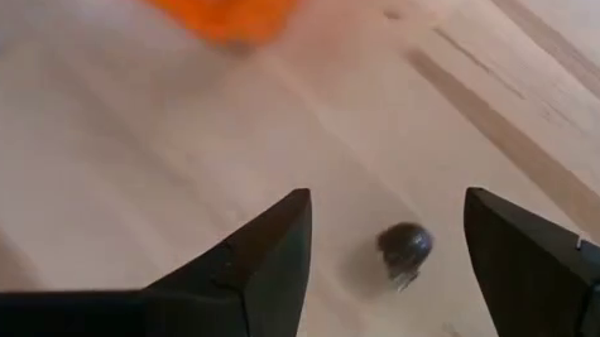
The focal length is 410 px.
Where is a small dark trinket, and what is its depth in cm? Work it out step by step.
Pixel: (404, 248)
Edge pixels: (397, 223), (417, 276)
Size in the image = sqrt((417 - 397)**2 + (276 - 223)**2) = 57 px
Physical size ~ 2.2 cm
Distance from the camera = focal length * physical size / size in the image = 410 * 2.2 / 57 = 15.8 cm
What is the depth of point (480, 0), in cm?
17.2
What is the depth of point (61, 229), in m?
0.173
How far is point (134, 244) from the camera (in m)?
0.170
